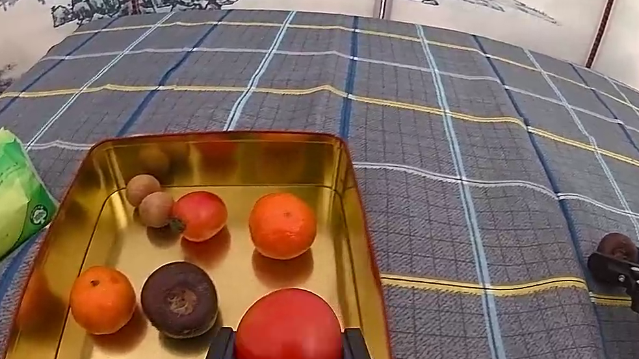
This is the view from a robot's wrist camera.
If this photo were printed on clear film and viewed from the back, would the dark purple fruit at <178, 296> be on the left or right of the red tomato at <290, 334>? right
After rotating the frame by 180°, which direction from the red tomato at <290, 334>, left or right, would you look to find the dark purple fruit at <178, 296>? right
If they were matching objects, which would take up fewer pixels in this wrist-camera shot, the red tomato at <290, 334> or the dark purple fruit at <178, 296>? the dark purple fruit
